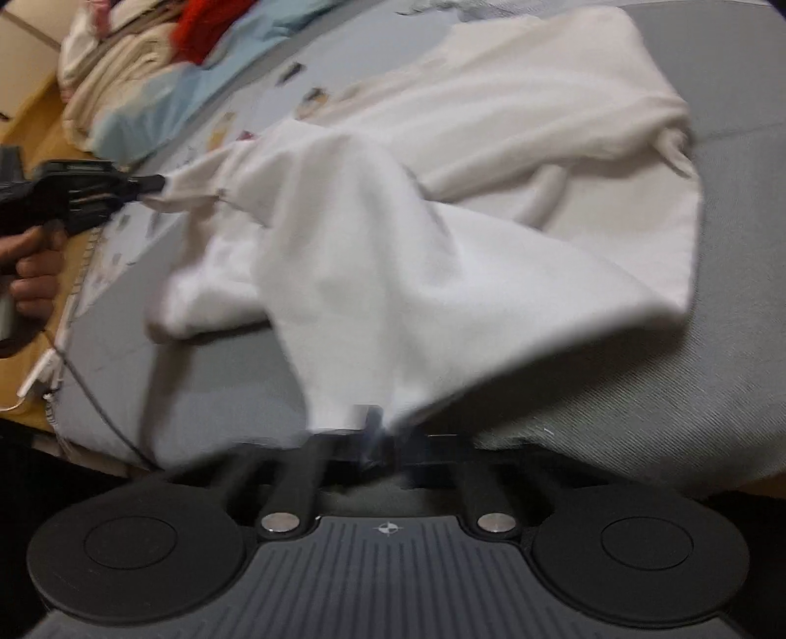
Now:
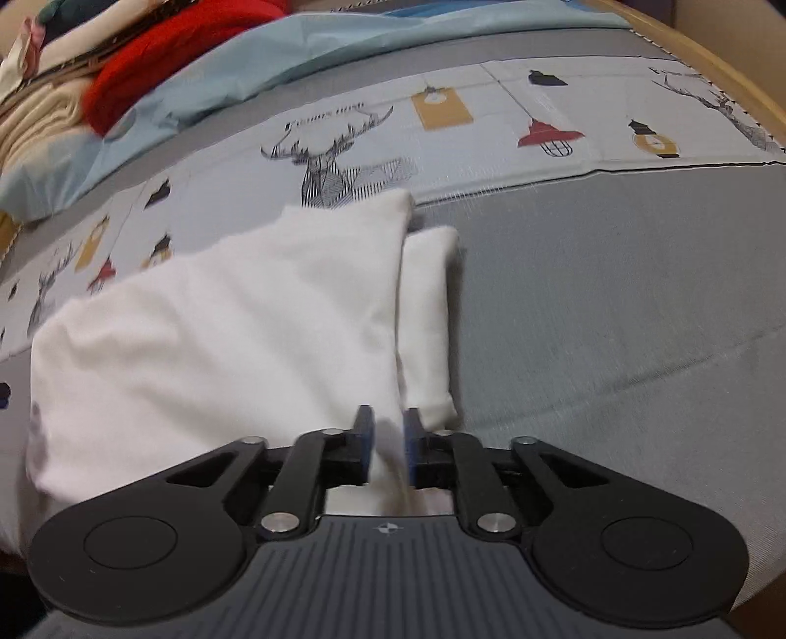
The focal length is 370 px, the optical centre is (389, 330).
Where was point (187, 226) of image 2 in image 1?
[340, 75]
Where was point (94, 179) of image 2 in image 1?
[200, 101]
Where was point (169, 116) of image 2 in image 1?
[275, 25]
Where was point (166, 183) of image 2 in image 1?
[295, 65]
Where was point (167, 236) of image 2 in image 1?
[317, 89]
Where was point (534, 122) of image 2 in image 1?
out of view
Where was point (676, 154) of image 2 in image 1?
out of view
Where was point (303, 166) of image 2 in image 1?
[454, 10]
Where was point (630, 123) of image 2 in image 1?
out of view
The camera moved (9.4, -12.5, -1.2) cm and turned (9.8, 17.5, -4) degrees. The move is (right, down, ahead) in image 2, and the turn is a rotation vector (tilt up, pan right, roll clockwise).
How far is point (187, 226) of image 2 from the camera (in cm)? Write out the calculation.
Match in image 1: (340, 75)
Lens distortion: too large to triangulate
Depth: about 39.7 cm
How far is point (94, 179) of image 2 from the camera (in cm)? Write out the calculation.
Match in image 1: (200, 101)
Lens distortion: too large to triangulate
Depth: about 64.7 cm
